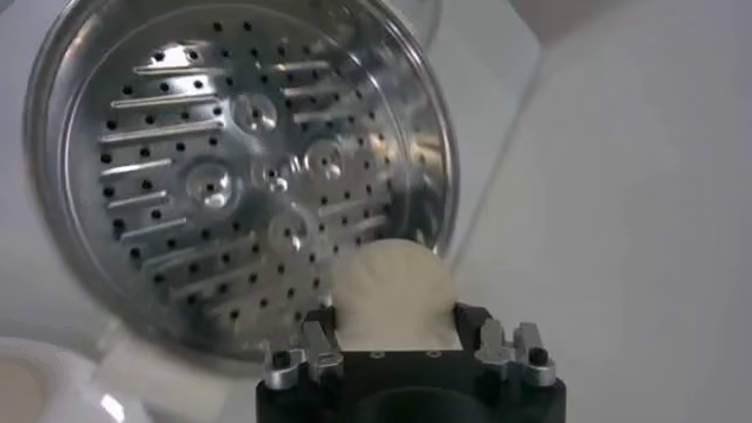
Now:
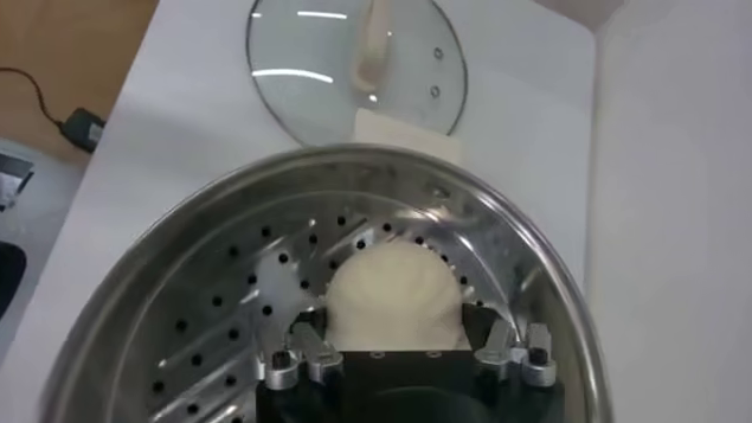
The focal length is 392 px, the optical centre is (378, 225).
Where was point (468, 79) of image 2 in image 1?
[435, 32]
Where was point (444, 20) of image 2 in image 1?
out of view
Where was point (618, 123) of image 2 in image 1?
[534, 116]
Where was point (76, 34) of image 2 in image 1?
out of view
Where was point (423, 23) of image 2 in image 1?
out of view
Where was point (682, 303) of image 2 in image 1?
[528, 244]
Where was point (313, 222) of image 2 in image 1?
[285, 39]
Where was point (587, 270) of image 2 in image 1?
[474, 216]
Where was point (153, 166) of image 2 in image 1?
out of view
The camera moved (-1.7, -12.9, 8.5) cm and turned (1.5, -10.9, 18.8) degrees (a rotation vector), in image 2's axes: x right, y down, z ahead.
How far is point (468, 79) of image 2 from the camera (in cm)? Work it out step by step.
In image 1: (435, 32)
Lens distortion: small
With the camera's turn undone = (435, 32) rotated by (-1.5, 10.9, -18.8) degrees = (445, 18)
Parallax in y = 18 - 79 = -61 px
Pixels from centre = 18 - 225 = -207 px
Depth = (focal length × move down - pixels from centre × move ahead) / parallax = (392 × (-12.9) - (-207) × 8.5) / (-61) = (-5056.8 - (-1759.5)) / (-61) = -3297.3 / (-61) = 54.1 cm
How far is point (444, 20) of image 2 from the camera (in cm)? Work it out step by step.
In image 1: out of view, so can't triangulate
Estimated depth ≈ 53.9 cm
